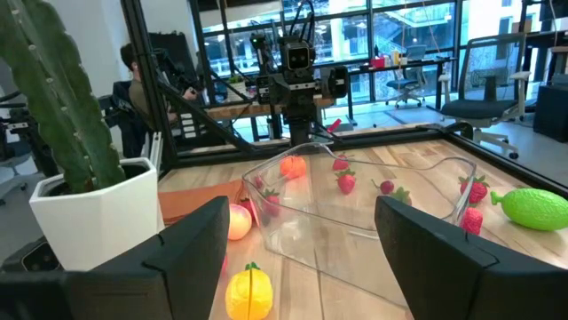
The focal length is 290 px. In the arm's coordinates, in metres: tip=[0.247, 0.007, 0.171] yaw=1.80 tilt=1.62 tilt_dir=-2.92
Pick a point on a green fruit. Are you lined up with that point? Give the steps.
Green fruit: at (535, 208)
Spot straight below the gripper: below the image
Offset right in the image: about 0.287 m
Offset up in the image: about 0.225 m
Image right, in the arm's axes = (cos(yaw), sin(yaw)) = (cos(1.80), sin(1.80)) = (-0.227, 0.974)
Image up, in the arm's axes = (-sin(yaw), cos(yaw)) = (-0.974, -0.227)
Move = offset right * image right + offset up * image up = 0.287 * (-0.227, 0.974) + 0.225 * (-0.974, -0.227) = (-0.284, 0.228) m
Goal = tip + move = (0.247, 0.007) + (-0.284, 0.228) = (-0.037, 0.235) m
Distance to move = sqrt((-0.284)^2 + 0.228^2) = 0.364 m
Lined up (within 0.02 m)? 0.364 >= 0.02, so no
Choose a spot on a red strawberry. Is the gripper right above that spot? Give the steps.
Red strawberry: at (346, 179)
Spot straight below the gripper: below the image
Offset right in the image: about 0.075 m
Offset up in the image: about 0.341 m
Image right, in the arm's axes = (cos(yaw), sin(yaw)) = (cos(1.80), sin(1.80)) = (-0.227, 0.974)
Image up, in the arm's axes = (-sin(yaw), cos(yaw)) = (-0.974, -0.227)
Move = offset right * image right + offset up * image up = 0.075 * (-0.227, 0.974) + 0.341 * (-0.974, -0.227) = (-0.349, -0.004) m
Goal = tip + move = (0.247, 0.007) + (-0.349, -0.004) = (-0.102, 0.003) m
Distance to move = sqrt((-0.349)^2 + (-0.004)^2) = 0.349 m
Lined up (within 0.02 m)? 0.349 >= 0.02, so no
